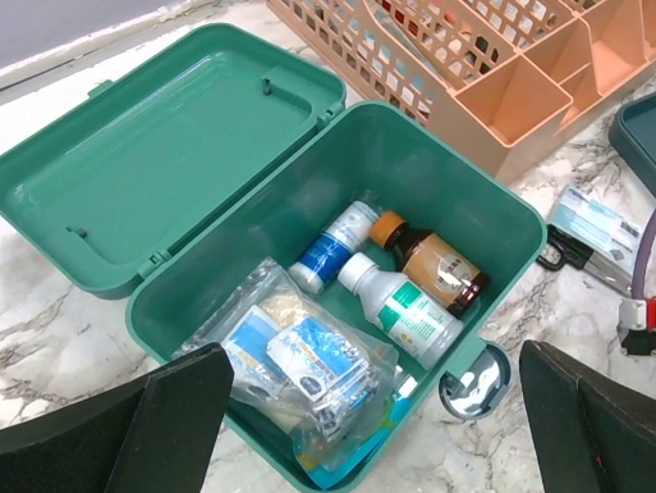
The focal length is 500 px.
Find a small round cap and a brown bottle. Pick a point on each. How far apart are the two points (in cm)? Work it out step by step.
Small round cap: pixel (352, 272), depth ≈ 37.9 cm
Brown bottle: pixel (429, 261), depth ≈ 38.4 cm
Difference across the image ≈ 5.9 cm
Depth difference = 38.4 - 37.9 = 0.5 cm
Distance = √(difference across the image² + depth difference²) = √(5.9² + 0.5²) = 5.9 cm
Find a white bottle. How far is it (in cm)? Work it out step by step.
Position in the image: (398, 306)
Edge pixels: (379, 328), (415, 284)
Size in the image = √((415 - 379)² + (328 - 284)²) = 57 px
Physical size ≈ 4.2 cm
Depth = focal length × physical size / size in the image = 500 × 4.2 / 57 = 36.8 cm
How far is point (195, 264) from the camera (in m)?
0.293
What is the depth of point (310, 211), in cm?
37.3
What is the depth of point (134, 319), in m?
0.264
